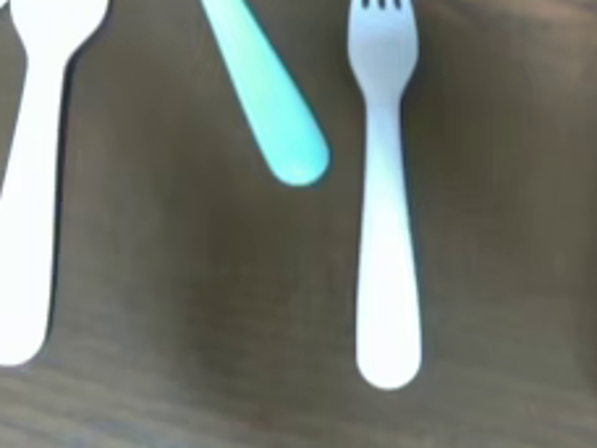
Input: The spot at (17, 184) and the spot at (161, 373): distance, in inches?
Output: 3.2 inches
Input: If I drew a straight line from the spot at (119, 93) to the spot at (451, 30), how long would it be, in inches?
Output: 5.0 inches
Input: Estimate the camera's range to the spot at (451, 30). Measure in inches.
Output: 12.7 inches
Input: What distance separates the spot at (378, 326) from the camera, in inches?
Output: 11.5 inches
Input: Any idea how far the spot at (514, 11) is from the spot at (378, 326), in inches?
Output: 5.3 inches
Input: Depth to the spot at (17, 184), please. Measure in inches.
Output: 11.8 inches
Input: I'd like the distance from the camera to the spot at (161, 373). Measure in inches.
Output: 11.3 inches
